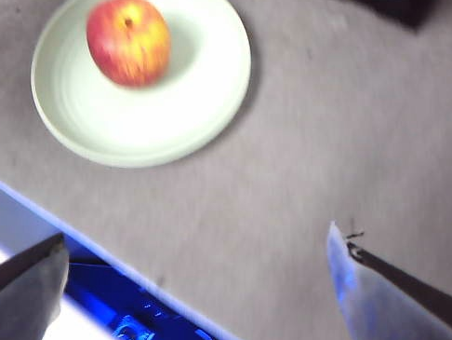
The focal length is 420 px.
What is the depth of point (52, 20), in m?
0.400
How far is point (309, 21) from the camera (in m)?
0.408
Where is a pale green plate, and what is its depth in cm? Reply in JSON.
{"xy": [115, 126], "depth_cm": 38.4}
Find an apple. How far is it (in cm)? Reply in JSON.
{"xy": [128, 35], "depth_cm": 33.6}
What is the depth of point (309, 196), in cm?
35.3
